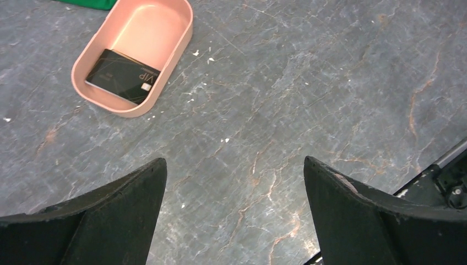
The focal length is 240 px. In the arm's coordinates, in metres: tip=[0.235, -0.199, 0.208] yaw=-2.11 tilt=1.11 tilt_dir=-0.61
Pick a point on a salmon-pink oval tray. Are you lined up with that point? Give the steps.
Salmon-pink oval tray: at (145, 30)
Spot straight below the gripper: (216, 177)
Offset right in the picture ≈ -0.111 m
Offset up in the picture ≈ 0.215 m
Picture right, in the arm's axes = (cos(yaw), sin(yaw)) = (cos(-2.11), sin(-2.11)) = (-0.513, -0.858)
Picture up, in the arm's axes = (-sin(yaw), cos(yaw)) = (0.858, -0.513)
Move = offset right · picture right + offset up · picture up = -0.111 · (-0.513, -0.858) + 0.215 · (0.858, -0.513) = (0.241, -0.015) m
New position = tip + move = (0.235, -0.199) + (0.241, -0.015) = (0.476, -0.214) m
Distance to move = √(0.241² + (-0.015)²) = 0.241 m
Lined up (within 0.02 m)? 0.241 ≥ 0.02, so no
